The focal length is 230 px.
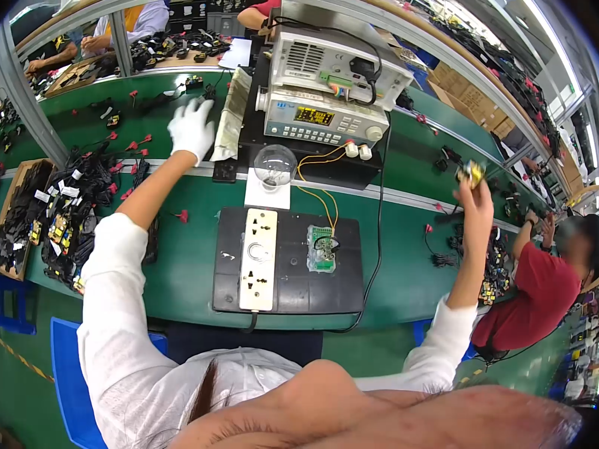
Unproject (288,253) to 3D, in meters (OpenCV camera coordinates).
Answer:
(-0.019, 0.052, 0.414)

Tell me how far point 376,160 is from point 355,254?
0.209 m

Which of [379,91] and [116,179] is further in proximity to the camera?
[116,179]

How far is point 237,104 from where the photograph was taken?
51.7cm

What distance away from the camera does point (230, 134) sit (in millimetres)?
470

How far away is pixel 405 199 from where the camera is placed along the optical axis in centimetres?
57.1

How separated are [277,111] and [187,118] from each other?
7.96 inches

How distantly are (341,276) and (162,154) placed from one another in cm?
48.0

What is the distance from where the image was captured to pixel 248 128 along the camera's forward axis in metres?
0.402

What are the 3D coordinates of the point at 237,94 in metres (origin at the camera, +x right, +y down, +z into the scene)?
(-0.160, -0.353, 0.532)

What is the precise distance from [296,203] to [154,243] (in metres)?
0.292

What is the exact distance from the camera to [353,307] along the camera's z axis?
0.413 m

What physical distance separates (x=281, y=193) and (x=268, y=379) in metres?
0.332

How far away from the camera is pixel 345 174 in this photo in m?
0.522

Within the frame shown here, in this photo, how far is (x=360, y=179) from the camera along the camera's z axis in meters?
0.531

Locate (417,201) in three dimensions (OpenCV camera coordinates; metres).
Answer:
(0.335, -0.068, 0.589)

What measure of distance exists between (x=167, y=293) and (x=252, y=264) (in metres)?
0.210

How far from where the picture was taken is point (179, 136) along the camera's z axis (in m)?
0.390

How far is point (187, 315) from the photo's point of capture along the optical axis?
393 mm
